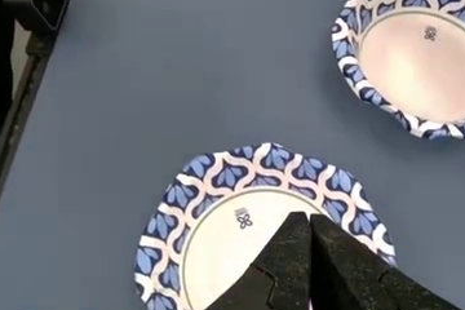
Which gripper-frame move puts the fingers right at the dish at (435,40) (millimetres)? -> 141 to the right, then 21 up, then 304 forward
